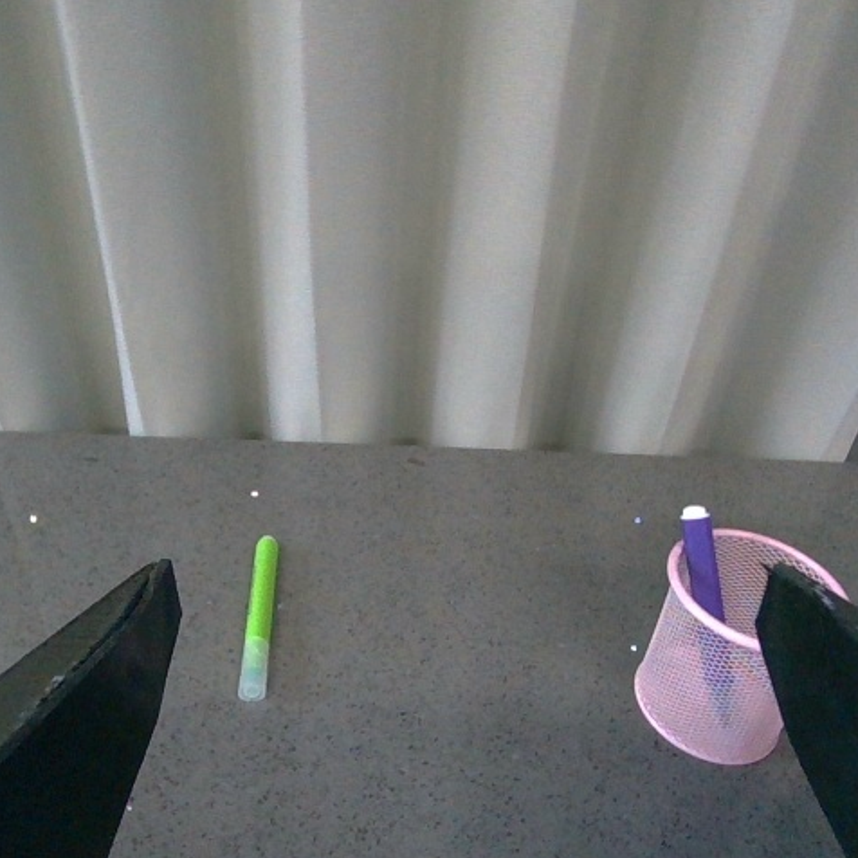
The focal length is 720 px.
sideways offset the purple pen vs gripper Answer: 15.1 centimetres right
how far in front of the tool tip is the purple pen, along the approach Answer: around 23.2 centimetres
